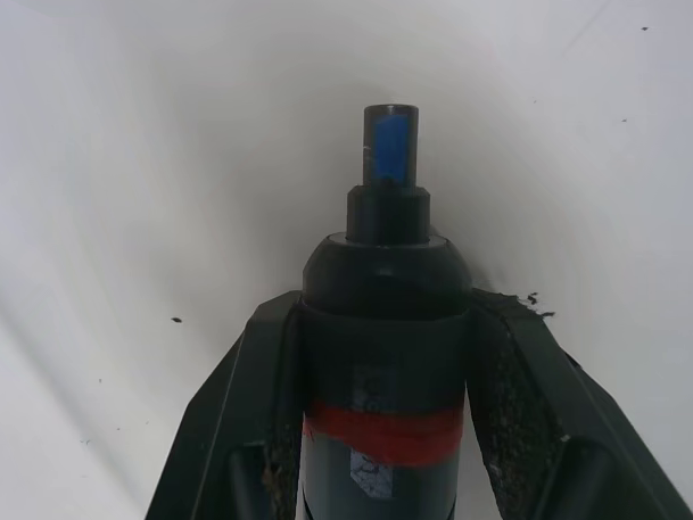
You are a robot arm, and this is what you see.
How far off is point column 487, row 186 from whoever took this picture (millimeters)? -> 91
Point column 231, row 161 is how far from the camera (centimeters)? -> 10.2
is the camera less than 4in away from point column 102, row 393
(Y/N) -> N
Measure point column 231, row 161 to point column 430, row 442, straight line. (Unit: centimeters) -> 7.2
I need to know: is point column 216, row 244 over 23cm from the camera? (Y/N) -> N
